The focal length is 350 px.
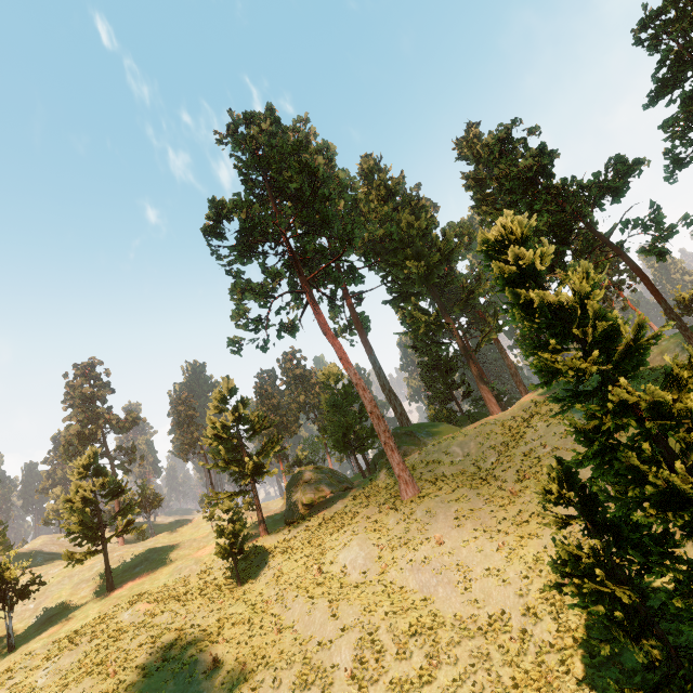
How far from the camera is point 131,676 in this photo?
1978cm

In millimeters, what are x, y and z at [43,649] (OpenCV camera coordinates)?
(-22300, 22300, 25531)

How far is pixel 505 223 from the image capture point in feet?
37.3

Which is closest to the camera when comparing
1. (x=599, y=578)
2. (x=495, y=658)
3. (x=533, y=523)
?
(x=599, y=578)

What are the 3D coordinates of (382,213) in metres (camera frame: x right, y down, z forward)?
(6.03, -22.04, 57.56)

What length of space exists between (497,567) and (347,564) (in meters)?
9.88

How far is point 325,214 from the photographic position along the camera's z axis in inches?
1462

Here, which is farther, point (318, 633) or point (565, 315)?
point (318, 633)

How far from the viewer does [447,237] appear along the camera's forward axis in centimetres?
5097

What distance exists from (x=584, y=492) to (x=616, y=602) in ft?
10.5

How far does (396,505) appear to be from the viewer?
92.7 ft

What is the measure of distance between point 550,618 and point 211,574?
26228 millimetres

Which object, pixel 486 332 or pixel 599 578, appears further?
pixel 486 332

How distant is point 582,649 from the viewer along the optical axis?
47.3 feet

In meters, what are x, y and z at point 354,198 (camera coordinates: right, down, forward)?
(1.29, -23.47, 55.03)

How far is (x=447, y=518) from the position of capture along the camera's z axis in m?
24.4

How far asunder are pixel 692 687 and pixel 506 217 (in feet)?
46.3

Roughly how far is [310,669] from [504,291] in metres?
20.2

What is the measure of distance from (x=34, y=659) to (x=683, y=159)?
5791cm

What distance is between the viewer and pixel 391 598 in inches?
797

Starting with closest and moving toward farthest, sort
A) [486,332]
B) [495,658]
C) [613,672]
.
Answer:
1. [613,672]
2. [495,658]
3. [486,332]

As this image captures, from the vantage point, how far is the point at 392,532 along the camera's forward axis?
25531 millimetres

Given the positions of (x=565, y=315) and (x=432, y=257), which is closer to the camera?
(x=565, y=315)
